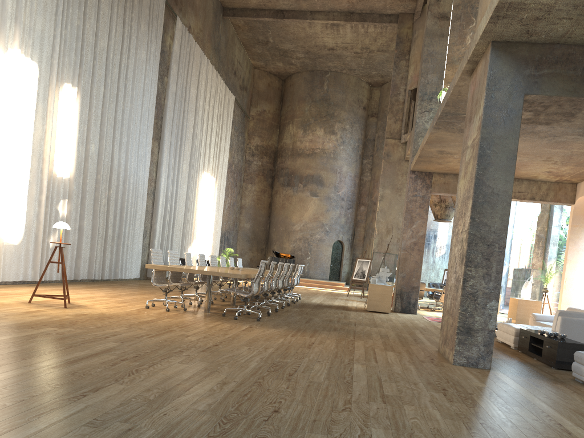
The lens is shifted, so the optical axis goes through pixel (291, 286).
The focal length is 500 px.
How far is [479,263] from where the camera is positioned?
597cm

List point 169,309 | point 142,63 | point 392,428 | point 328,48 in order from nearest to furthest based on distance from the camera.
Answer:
point 392,428, point 169,309, point 142,63, point 328,48

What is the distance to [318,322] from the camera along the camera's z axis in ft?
30.0

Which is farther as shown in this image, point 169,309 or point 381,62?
point 381,62

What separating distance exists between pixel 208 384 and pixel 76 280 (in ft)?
32.3

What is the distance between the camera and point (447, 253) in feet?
89.9

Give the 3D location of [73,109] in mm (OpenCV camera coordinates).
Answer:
(-4910, -3986, 11251)

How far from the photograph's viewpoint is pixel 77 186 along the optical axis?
38.7ft

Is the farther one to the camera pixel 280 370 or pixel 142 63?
pixel 142 63

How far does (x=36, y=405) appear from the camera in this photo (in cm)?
301

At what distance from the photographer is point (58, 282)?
1174 centimetres

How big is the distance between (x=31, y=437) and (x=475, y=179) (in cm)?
530

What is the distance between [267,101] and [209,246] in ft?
35.1

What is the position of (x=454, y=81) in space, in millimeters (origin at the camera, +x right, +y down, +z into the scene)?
(2387, -3024, 7374)

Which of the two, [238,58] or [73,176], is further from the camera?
[238,58]

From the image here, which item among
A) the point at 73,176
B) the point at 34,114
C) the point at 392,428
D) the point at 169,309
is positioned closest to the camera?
the point at 392,428

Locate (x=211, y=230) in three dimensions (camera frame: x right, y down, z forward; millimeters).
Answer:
(-3634, -2526, 22570)

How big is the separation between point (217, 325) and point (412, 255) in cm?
773

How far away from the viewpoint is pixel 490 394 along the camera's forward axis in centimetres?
461

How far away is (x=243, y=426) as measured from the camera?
3.02m

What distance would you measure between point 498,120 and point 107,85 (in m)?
10.2

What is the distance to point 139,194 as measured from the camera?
14984 millimetres

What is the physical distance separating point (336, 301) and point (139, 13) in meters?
9.88
